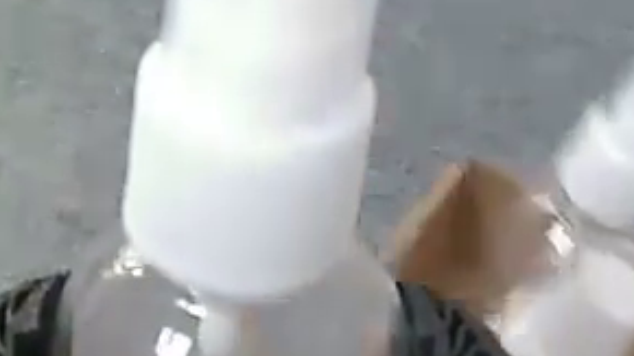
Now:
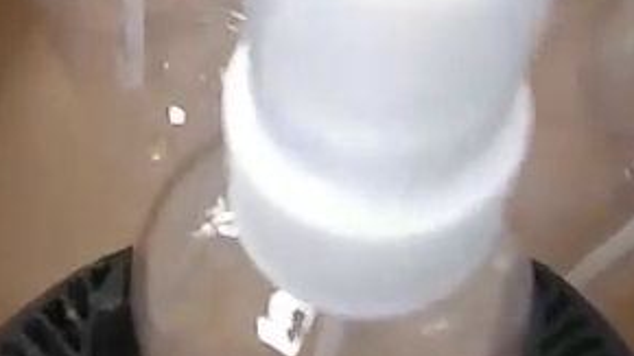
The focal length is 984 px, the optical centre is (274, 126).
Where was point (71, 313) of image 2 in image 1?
on the gripper
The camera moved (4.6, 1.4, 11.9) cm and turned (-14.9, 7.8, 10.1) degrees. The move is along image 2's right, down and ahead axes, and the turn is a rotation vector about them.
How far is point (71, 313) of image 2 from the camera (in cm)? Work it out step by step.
Match in image 1: it moves with the camera, so can't triangulate
Estimated depth ≈ 12.1 cm
